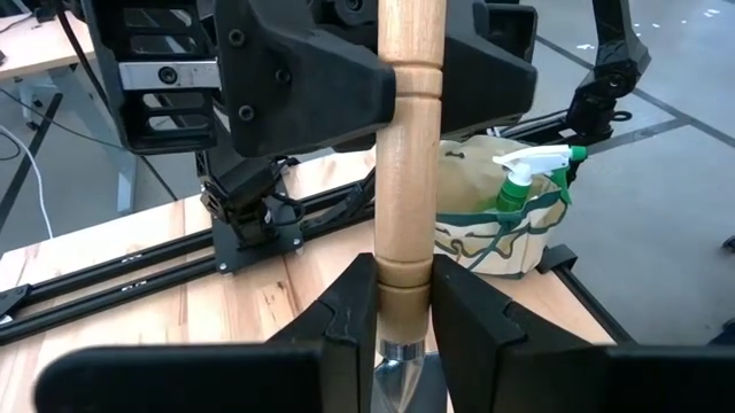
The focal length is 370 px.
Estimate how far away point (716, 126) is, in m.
2.005
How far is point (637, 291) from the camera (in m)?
1.360
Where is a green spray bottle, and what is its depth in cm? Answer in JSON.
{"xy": [532, 161], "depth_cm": 41.6}
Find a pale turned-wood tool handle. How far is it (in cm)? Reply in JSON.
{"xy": [411, 18], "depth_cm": 8.5}
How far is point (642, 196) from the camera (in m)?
1.691
